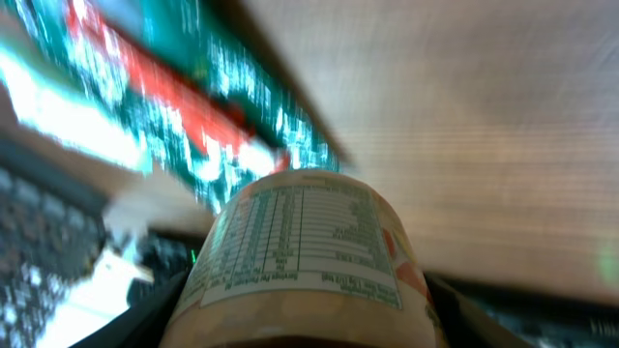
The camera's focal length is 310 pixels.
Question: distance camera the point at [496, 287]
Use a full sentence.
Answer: The point at [496, 287] is at a depth of 315 mm.

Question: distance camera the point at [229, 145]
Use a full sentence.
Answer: The point at [229, 145] is at a depth of 215 mm.

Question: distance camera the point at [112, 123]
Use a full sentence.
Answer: The point at [112, 123] is at a depth of 232 mm.

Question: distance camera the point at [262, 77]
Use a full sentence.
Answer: The point at [262, 77] is at a depth of 174 mm.

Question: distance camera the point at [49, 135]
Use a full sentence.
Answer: The point at [49, 135] is at a depth of 372 mm.

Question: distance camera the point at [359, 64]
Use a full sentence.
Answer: The point at [359, 64] is at a depth of 159 mm.

